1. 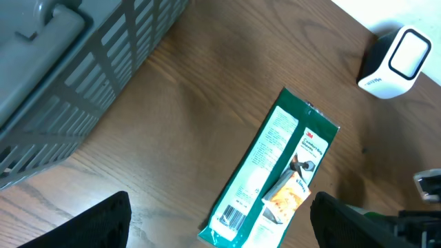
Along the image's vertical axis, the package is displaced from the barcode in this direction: up.
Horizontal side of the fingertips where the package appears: right
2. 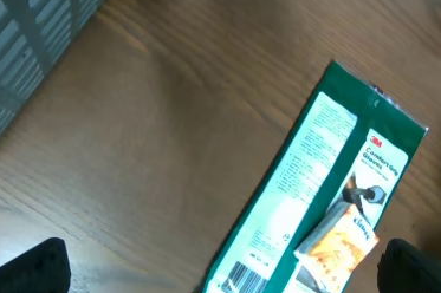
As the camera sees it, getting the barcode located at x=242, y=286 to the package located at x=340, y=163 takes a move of 10.4 cm right, 11.1 cm up and 4.5 cm forward.
